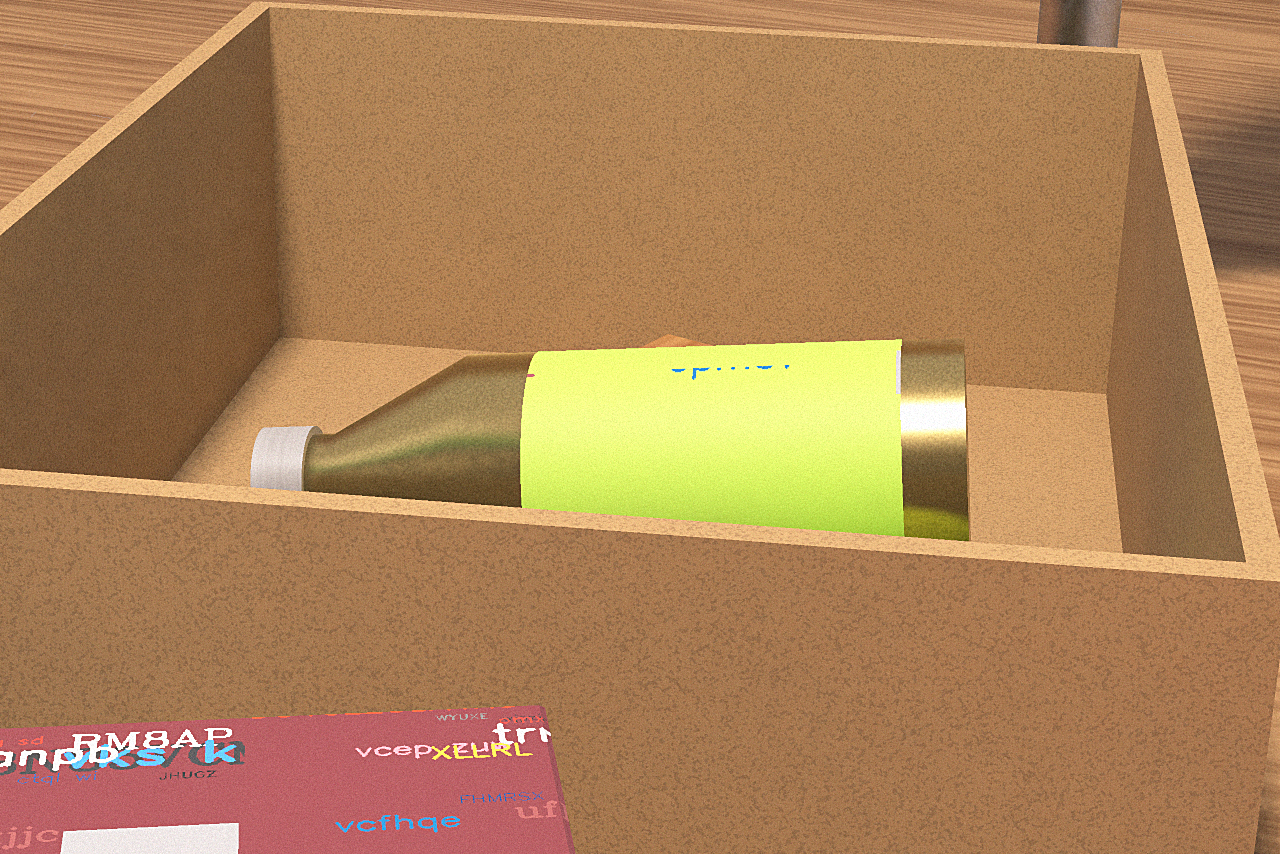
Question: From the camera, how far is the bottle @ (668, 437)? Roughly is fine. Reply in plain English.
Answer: The bottle @ (668, 437) lies at roughly 60 centimetres from the camera.

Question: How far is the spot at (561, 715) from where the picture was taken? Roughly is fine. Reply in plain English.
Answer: Relative to the camera, the spot at (561, 715) sits at a depth of 49 centimetres.

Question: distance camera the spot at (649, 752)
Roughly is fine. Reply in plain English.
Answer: Seen from the camera, the spot at (649, 752) lies at a depth of 49 centimetres.

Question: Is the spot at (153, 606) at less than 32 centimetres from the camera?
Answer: no

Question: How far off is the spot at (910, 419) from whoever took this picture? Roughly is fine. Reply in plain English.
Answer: In camera coordinates, the spot at (910, 419) has a depth of 60 centimetres.

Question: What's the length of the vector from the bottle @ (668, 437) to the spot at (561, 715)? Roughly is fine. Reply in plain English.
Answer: The spot at (561, 715) lies at a distance from the bottle @ (668, 437) of about 13 centimetres.

